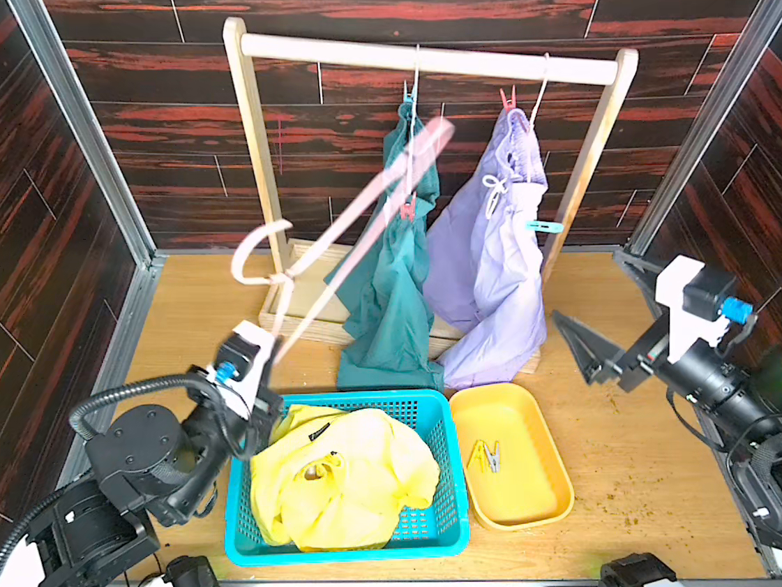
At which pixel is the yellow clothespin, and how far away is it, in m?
(479, 457), 0.894 m
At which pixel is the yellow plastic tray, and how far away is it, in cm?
(515, 465), 88.8 cm
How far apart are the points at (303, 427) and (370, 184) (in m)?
0.446
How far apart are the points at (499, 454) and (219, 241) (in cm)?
80.4
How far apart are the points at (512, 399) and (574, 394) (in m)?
0.154
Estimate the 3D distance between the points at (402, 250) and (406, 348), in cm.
22.3
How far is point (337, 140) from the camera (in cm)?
100.6
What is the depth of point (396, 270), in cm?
69.9
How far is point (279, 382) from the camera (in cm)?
100.7
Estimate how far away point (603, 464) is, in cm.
90.4
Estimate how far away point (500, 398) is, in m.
0.913
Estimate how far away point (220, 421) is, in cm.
46.7
